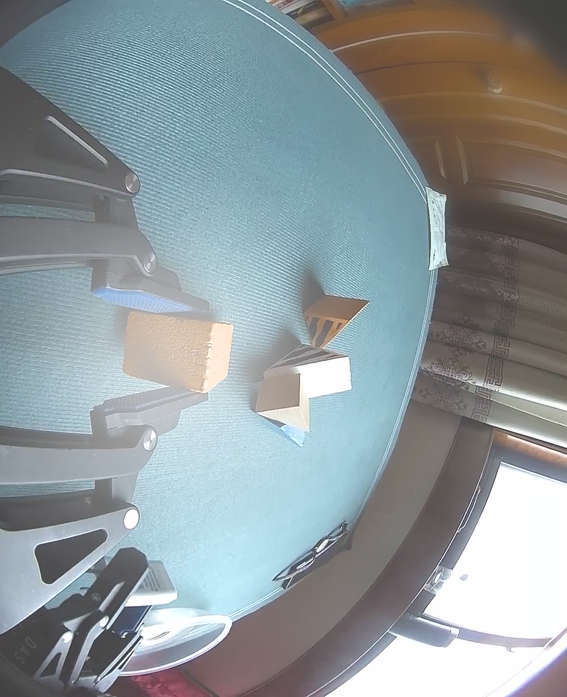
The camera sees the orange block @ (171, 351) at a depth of 106 mm.
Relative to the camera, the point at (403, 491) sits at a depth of 541 mm.
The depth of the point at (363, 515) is 499 mm.
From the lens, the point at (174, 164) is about 105 mm away.
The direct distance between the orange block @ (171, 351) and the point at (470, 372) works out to 677 mm.
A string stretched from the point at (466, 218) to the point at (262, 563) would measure 1136 mm.
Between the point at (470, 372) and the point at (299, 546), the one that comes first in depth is the point at (299, 546).
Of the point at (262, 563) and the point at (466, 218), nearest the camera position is the point at (262, 563).
